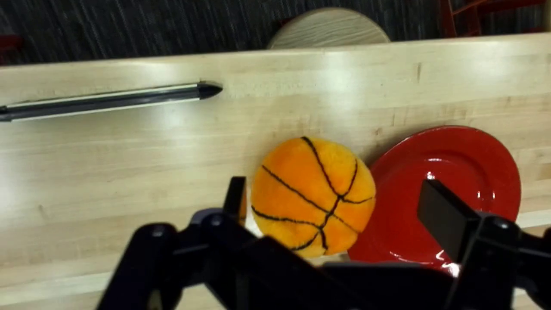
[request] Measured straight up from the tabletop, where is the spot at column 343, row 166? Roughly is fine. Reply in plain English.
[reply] It's 3 in up.
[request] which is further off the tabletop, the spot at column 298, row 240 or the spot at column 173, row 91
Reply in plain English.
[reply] It's the spot at column 298, row 240.
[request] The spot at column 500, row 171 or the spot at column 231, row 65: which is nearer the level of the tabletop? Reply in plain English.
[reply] It's the spot at column 231, row 65.
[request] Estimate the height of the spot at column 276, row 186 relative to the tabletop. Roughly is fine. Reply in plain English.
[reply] Its height is 3 in.
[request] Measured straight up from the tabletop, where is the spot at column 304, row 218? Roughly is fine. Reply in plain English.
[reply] It's 4 in up.
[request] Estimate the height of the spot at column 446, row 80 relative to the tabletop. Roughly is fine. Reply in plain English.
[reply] It's 0 in up.
